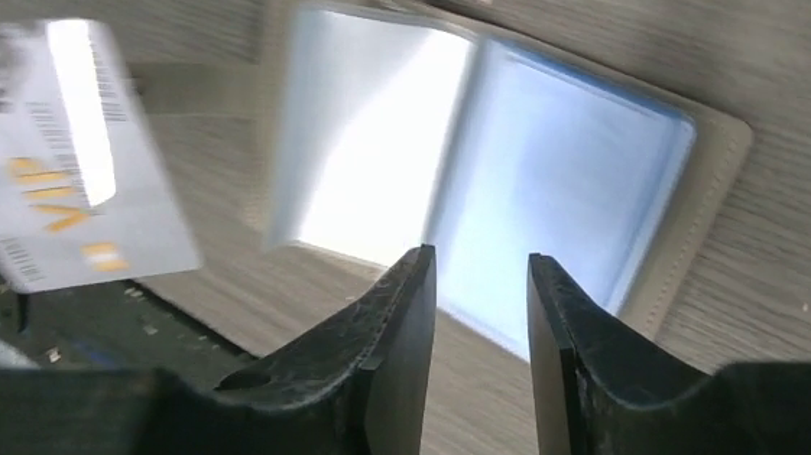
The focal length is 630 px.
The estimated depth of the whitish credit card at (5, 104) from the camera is 15.1 cm.
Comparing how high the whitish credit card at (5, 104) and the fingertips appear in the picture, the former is higher.
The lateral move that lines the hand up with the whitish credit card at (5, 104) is 11.5 cm to the left.
